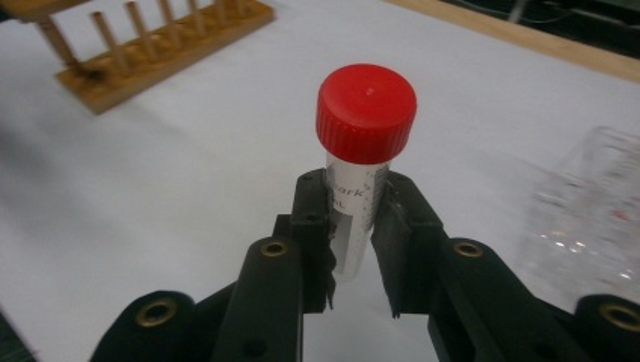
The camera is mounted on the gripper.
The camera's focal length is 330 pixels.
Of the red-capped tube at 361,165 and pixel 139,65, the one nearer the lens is the red-capped tube at 361,165.
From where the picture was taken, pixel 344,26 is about 40.6 centimeters away.
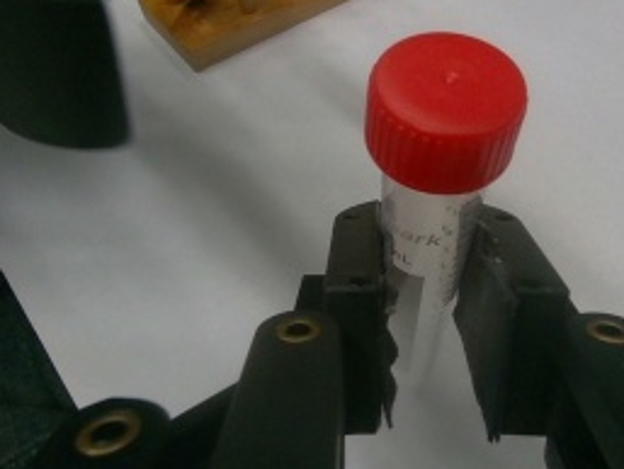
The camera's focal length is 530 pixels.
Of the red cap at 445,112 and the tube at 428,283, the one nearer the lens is the red cap.
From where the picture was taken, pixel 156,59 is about 31.5 centimeters away.
